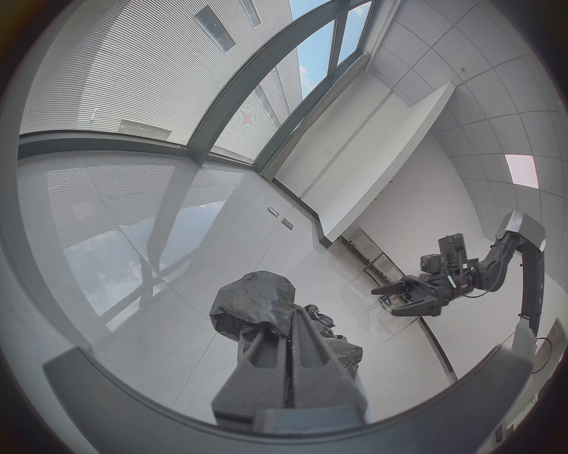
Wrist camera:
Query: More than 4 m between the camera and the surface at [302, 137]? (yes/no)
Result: No
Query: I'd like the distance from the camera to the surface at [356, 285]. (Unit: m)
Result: 1.37 m
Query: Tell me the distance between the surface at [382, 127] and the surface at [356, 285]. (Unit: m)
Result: 2.64 m
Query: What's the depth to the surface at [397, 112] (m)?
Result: 1.93 m
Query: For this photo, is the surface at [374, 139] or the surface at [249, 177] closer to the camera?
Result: The surface at [249, 177]
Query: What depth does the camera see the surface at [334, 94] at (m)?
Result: 1.84 m
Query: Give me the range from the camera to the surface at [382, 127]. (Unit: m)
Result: 2.09 m
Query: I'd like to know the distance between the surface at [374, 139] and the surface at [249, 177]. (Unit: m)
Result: 2.24 m
